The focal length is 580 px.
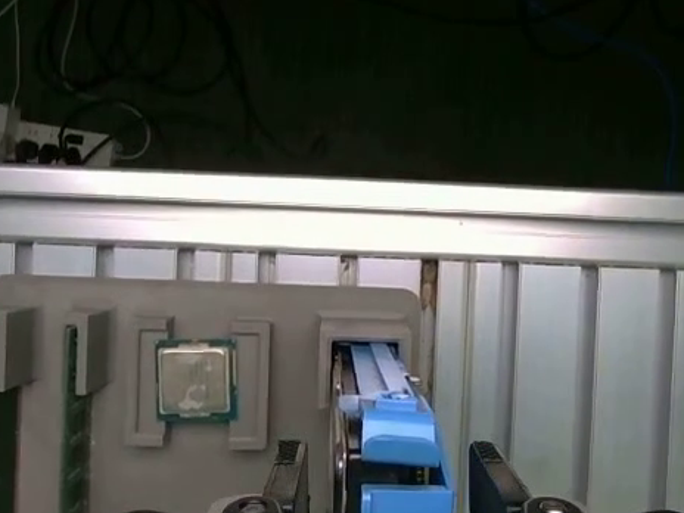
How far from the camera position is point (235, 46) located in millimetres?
1089

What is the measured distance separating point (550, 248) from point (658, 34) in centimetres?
103.3

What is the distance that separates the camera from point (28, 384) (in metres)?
0.281

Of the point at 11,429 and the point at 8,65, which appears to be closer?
the point at 11,429

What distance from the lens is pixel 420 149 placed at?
1.090 m

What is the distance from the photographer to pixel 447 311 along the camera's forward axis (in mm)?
287

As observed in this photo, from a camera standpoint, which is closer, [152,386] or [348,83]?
[152,386]

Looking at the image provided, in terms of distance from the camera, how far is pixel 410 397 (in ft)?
0.519

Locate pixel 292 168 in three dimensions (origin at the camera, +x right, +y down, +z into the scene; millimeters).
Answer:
(-92, -165, 1092)

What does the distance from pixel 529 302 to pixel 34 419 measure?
24.6cm

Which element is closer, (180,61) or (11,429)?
(11,429)

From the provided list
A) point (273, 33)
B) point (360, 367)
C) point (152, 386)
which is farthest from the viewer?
point (273, 33)

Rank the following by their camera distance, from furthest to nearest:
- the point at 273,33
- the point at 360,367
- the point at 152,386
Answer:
the point at 273,33, the point at 152,386, the point at 360,367

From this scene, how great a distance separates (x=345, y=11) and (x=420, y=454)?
3.532 feet

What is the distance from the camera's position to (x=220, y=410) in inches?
10.61

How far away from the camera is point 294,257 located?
286 mm

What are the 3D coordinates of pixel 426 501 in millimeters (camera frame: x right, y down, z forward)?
(19, 54, 129)

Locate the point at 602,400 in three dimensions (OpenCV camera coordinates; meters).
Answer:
(0.130, 0.072, 0.288)

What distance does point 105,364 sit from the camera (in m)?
0.273

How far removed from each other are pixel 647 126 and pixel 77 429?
113.5cm

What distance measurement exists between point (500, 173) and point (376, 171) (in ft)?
0.771

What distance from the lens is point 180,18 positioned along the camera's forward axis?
109.1cm

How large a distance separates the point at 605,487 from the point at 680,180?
3.270 ft
